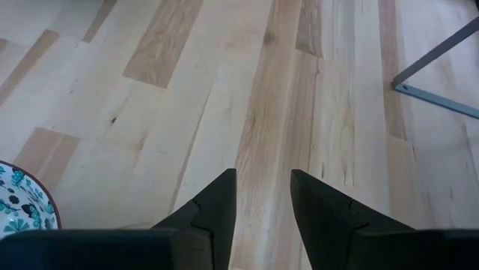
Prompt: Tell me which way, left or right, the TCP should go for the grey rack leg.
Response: right

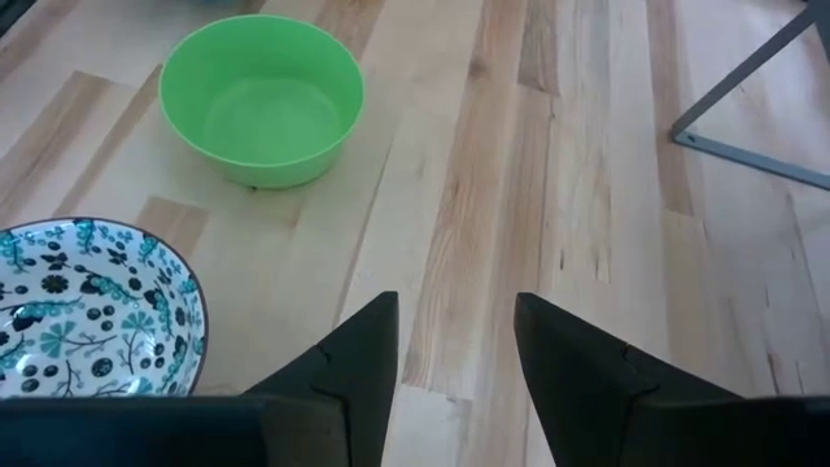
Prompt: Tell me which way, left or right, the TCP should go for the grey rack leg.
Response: right

